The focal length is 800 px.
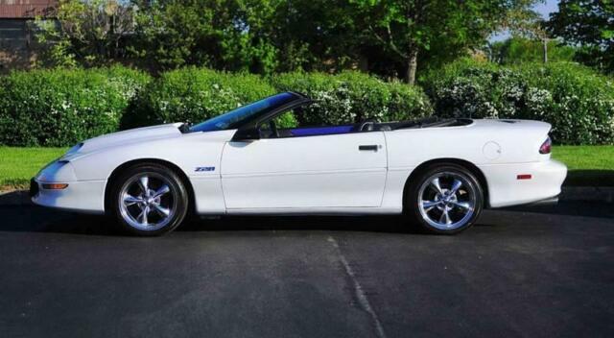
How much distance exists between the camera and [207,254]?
6.42 m

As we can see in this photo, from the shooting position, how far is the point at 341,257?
6305mm

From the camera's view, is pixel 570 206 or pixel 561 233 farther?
pixel 570 206

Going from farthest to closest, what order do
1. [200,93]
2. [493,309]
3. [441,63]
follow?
[441,63] → [200,93] → [493,309]

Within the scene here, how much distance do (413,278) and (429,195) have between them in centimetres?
161

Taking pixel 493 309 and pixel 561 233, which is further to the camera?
pixel 561 233

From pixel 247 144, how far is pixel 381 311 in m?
2.60

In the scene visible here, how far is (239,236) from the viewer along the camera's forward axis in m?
7.17

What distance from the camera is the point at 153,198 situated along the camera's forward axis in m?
7.00

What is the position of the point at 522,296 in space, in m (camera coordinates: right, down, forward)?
(1.40, 0.83, 5.22)

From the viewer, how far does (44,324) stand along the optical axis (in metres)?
4.67

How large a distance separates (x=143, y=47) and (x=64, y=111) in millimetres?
14053

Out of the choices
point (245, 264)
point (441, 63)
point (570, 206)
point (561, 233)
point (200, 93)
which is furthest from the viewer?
point (441, 63)

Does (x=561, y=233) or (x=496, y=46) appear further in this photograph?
(x=496, y=46)

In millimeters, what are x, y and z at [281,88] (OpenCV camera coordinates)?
(-474, -1493, 14930)

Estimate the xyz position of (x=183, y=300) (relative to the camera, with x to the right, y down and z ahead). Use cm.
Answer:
(-79, 84, 513)

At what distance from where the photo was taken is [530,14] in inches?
1033

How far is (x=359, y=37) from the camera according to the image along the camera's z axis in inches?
953

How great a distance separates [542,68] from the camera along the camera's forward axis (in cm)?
1494

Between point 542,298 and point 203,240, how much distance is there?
3032 mm

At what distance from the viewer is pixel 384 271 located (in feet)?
19.3

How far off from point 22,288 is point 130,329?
129 cm

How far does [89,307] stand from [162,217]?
211 centimetres
